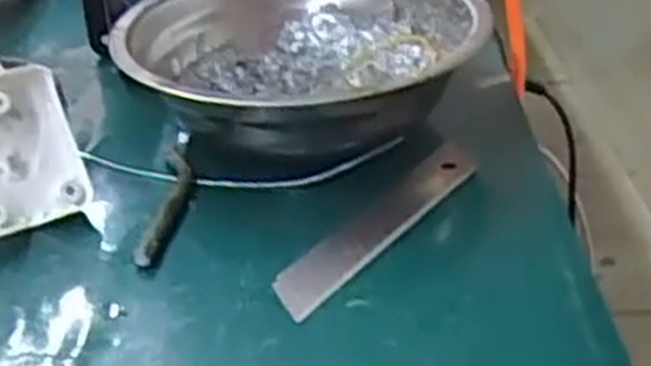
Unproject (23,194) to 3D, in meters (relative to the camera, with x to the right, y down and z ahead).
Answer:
(-0.094, 0.004, 0.325)

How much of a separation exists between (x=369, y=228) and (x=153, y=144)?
95mm

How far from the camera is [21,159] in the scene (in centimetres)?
32.9

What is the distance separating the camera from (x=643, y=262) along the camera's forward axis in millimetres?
1471

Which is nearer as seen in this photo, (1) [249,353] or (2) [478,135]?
(1) [249,353]

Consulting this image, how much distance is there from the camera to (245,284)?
0.959 ft

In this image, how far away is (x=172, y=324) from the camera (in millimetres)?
280

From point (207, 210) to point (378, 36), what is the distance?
0.115 meters

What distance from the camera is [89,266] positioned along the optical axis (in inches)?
11.99

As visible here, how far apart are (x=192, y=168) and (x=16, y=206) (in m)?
0.057

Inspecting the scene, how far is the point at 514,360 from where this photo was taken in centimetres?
26.0

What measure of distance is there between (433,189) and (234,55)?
4.41 inches

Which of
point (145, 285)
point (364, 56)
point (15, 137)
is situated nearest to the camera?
point (145, 285)

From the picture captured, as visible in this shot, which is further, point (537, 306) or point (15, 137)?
point (15, 137)

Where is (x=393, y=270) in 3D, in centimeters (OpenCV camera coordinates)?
(1.9, 2.5, 29.4)

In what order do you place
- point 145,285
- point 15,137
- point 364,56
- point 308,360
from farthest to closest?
point 364,56 > point 15,137 > point 145,285 > point 308,360

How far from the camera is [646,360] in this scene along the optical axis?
1264mm

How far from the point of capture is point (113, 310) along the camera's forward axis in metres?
0.285

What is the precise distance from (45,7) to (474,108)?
0.246 m

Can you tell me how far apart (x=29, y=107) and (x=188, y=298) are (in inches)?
3.54

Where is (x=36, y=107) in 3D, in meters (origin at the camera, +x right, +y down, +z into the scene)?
(-0.092, -0.024, 0.333)

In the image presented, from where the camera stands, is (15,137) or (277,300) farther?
(15,137)

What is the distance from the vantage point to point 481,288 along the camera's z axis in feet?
0.944
